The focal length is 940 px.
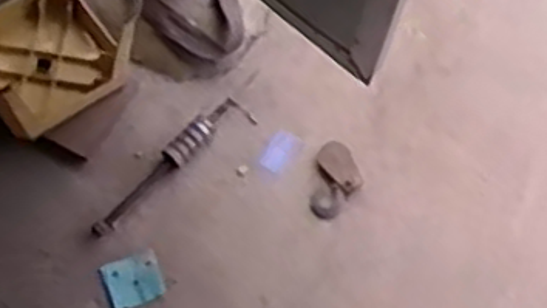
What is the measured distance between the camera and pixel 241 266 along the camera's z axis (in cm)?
169.3

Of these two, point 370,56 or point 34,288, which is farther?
point 34,288

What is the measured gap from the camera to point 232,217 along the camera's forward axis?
1726 millimetres

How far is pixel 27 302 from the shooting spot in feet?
5.420

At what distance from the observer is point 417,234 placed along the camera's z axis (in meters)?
1.723

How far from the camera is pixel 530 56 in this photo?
1.956m

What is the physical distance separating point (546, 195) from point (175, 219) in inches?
27.85

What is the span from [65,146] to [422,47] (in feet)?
2.408

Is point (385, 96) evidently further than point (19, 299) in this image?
Yes

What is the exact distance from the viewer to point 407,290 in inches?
66.00

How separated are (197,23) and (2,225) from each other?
514 millimetres

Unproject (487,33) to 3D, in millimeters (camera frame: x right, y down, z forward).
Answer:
(447, -252, 1956)

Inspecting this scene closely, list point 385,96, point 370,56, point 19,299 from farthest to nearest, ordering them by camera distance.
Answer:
point 385,96, point 19,299, point 370,56

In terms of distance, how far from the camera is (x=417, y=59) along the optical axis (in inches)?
74.82

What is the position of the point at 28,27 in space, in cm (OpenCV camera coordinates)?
(-47.1, -24.4, 183.8)

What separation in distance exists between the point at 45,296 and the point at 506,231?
84.3 centimetres

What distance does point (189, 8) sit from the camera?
5.812ft

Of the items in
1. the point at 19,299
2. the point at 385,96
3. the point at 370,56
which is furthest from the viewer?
the point at 385,96

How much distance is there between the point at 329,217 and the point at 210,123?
285mm

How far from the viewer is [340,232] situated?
1.728 m

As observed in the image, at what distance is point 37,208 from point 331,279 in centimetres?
53.9

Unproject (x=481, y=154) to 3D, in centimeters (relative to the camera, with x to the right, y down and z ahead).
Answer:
(40.8, 0.0, 183.1)
